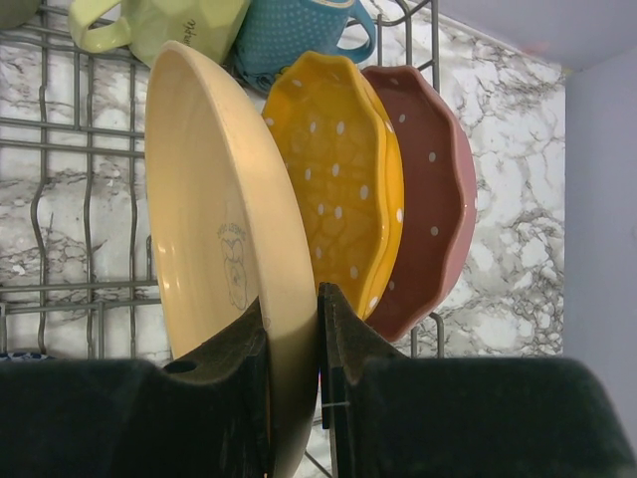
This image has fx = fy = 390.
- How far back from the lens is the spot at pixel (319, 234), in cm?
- approx. 25.5 cm
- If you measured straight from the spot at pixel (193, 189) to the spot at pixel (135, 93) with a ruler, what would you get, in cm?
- approx. 14.7 cm
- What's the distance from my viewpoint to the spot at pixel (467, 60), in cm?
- approx. 48.6 cm
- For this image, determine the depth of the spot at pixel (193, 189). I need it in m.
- approx. 0.221 m
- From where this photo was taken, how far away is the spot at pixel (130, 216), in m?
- approx. 0.307 m
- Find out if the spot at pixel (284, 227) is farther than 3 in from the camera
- yes
